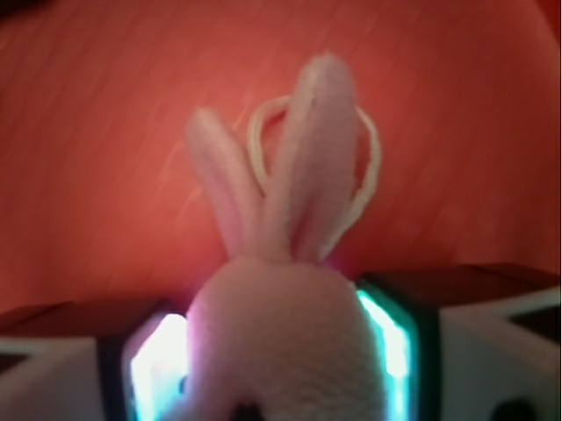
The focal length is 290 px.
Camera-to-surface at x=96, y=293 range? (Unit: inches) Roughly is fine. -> 3 inches
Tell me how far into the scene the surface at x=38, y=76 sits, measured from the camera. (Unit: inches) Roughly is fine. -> 3 inches
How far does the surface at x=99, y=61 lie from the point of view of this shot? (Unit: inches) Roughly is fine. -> 3 inches
